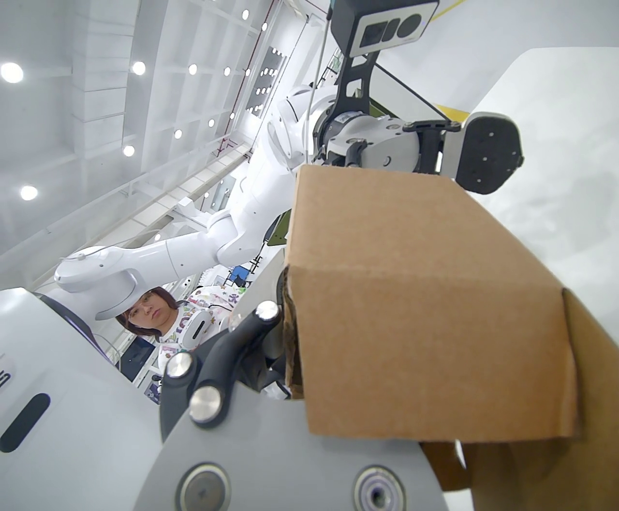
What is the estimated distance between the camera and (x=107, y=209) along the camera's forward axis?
169.57 inches

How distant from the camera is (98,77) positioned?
321.0cm

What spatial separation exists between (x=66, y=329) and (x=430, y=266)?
0.48 meters

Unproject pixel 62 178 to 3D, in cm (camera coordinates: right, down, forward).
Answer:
(-389.8, -100.2, 342.2)

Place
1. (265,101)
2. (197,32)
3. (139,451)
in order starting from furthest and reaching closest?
(265,101) → (197,32) → (139,451)

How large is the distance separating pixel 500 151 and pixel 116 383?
0.56 meters

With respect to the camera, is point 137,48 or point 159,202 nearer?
point 137,48

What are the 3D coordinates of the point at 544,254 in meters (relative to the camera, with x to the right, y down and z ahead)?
(0.227, 0.013, 0.199)

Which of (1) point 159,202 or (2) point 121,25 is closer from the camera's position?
(2) point 121,25

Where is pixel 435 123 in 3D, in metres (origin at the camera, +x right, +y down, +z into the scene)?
(0.103, -0.092, 0.174)

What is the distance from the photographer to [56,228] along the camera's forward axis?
11.466 ft

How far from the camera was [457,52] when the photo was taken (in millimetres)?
1524

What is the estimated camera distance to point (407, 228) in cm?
7.6

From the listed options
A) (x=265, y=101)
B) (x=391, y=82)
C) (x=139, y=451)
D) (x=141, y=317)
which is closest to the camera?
(x=139, y=451)

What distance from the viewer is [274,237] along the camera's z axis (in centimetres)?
101.5

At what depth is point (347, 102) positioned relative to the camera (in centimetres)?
22.5

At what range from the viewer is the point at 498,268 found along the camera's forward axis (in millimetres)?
60

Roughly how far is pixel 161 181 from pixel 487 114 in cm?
638.1

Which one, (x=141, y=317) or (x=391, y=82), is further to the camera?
(x=391, y=82)

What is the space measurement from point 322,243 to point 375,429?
0.05 meters

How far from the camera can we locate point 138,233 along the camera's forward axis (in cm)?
468.6

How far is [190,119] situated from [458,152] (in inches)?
246.52

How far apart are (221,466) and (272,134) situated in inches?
13.91
